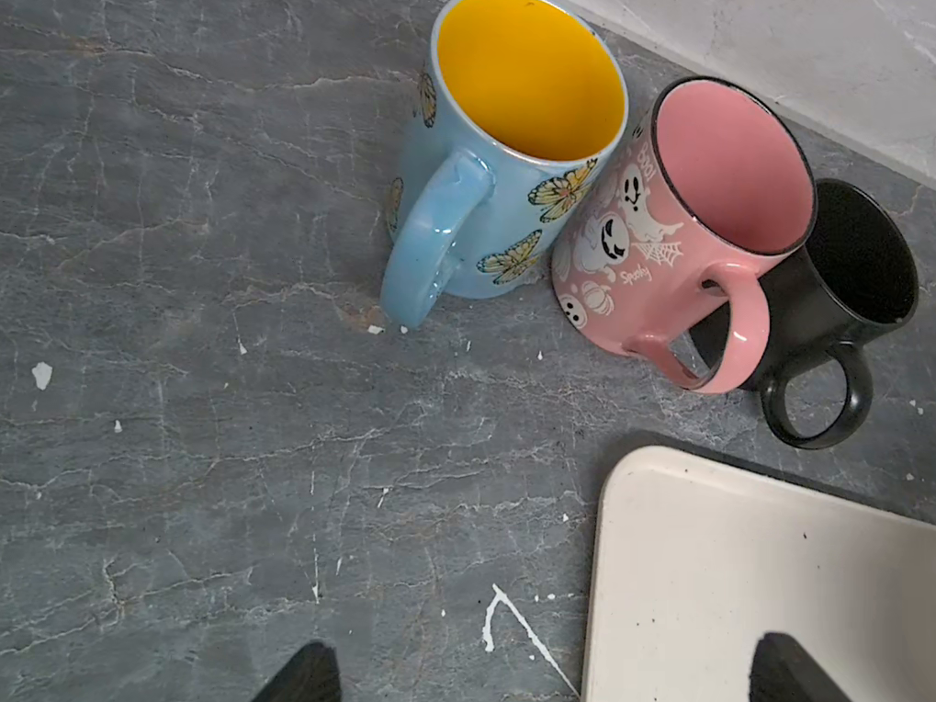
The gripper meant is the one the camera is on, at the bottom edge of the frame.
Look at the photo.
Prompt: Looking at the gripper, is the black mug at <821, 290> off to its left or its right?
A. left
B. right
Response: B

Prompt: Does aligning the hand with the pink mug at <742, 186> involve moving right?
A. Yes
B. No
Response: A

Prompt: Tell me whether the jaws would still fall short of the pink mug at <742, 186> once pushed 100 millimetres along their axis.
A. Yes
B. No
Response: A

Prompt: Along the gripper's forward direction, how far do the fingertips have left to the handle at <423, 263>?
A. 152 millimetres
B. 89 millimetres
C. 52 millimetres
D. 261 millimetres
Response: A

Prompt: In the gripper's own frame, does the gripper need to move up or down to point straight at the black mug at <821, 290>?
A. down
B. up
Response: A

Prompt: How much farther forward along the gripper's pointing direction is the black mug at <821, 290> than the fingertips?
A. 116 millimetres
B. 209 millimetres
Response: B

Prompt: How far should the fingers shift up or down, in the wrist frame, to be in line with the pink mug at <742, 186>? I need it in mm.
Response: 8 millimetres up

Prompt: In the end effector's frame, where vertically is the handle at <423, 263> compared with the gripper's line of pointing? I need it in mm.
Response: 6 millimetres up

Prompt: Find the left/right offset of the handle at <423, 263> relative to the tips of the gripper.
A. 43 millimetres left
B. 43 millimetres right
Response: A

